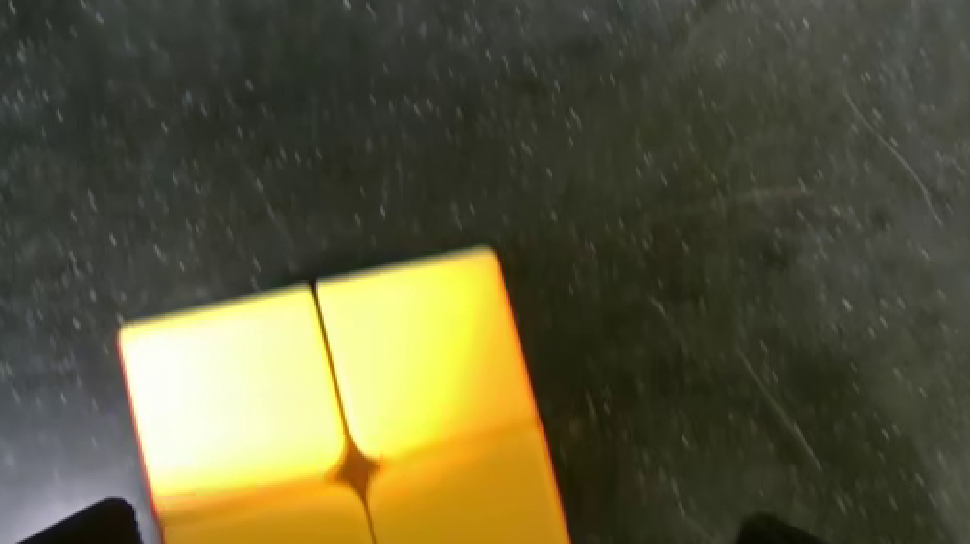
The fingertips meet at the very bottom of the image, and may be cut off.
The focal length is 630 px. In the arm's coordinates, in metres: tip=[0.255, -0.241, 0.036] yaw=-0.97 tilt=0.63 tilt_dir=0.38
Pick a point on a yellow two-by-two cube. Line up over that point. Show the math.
Yellow two-by-two cube: pixel (349, 464)
Going straight down, the gripper lands at: (439, 518)
Gap right in the image ≈ -0.014 m
Gap up in the image ≈ 0.011 m
Image right, in the arm's axes = (cos(yaw), sin(yaw)) = (cos(-0.97), sin(-0.97)) = (0.565, -0.825)
Image up, in the arm's axes = (-sin(yaw), cos(yaw)) = (0.825, 0.565)
Move = gap right × image right + gap up × image up = -0.014 × (0.565, -0.825) + 0.011 × (0.825, 0.565) = (0.001, 0.018) m
New position = tip + move = (0.255, -0.241) + (0.001, 0.018) = (0.256, -0.223) m
Length of the move = √(0.001² + 0.018²) = 0.018 m
Already lined up (within 0.02 m)? 0.018 < 0.02, so yes
